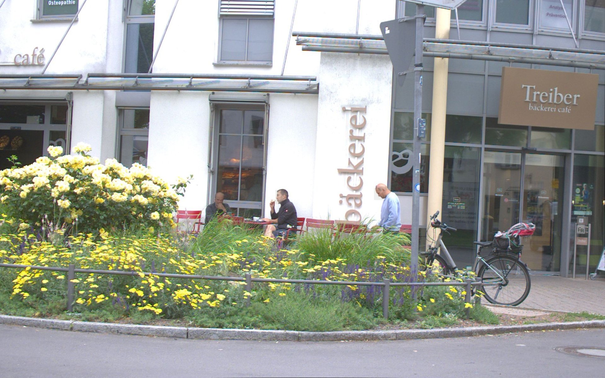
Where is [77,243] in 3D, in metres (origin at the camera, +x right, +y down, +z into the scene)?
(-2.42, 0.62, 11.69)

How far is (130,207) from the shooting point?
12.6m

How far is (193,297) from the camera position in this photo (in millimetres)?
9909

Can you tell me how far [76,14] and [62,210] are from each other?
387 inches

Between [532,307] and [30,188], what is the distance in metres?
6.90

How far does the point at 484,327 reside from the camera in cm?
1101

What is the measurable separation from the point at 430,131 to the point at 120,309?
1064 centimetres

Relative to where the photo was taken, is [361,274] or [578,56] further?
[578,56]

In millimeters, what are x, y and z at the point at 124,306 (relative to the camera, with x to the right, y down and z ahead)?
(-1600, 1091, 9796)

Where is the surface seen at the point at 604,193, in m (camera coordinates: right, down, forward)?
(5.75, 0.16, 20.42)

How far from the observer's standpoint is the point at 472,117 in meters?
19.7

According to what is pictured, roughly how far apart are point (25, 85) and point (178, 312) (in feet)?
42.1

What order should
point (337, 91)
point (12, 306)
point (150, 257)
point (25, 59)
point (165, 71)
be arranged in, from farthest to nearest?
point (25, 59) > point (165, 71) > point (337, 91) > point (150, 257) > point (12, 306)

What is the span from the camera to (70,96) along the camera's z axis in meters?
20.9

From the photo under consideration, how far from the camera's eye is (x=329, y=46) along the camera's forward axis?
62.9ft

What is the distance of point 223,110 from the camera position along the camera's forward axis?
19.8m

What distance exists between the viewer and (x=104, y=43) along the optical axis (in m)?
20.8

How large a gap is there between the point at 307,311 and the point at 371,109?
9.42m

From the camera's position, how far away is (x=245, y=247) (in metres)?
12.2

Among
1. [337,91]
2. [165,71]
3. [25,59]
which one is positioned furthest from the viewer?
[25,59]

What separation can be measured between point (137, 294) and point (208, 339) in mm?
1041

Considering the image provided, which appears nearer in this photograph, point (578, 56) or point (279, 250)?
point (279, 250)

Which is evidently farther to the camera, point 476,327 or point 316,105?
point 316,105
